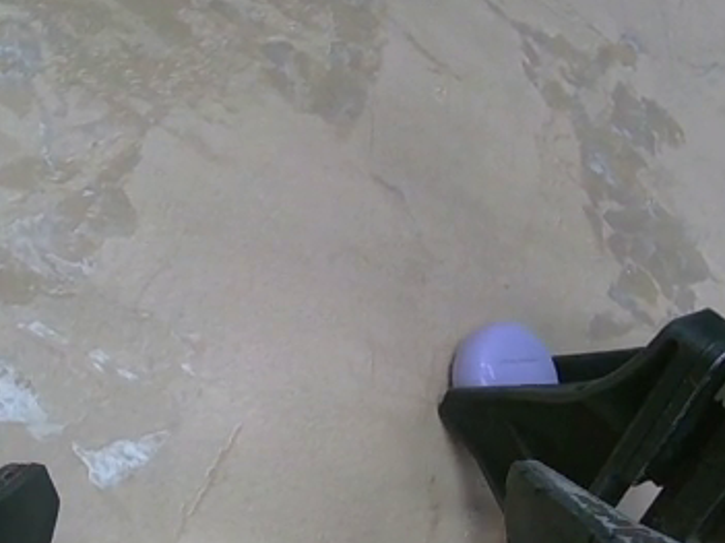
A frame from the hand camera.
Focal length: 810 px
Operator: What's the camera's distance to the spot at (191, 535) in millimetres?
Robot: about 246 millimeters
Operator: How much distance separates the camera from the spot at (405, 246) in millimetres?
Robot: about 337 millimeters
Operator: camera to the spot at (87, 73) distance pls
(Unit: millimetres)
Robot: about 282 millimeters
Operator: Is the spot at (608, 129) nearer the camera than the spot at (205, 362), or is it the reverse?
Robot: the spot at (205, 362)
Operator: Let me know whether the spot at (23, 184) is farther from the camera than 100 millimeters.
Robot: yes
Operator: Say how far the spot at (23, 184) is from the spot at (87, 73). (Unit: millimetres)
Robot: about 51 millimeters
Operator: Report the depth value at the spot at (69, 180). (Unit: millimetres)
Robot: about 264 millimeters
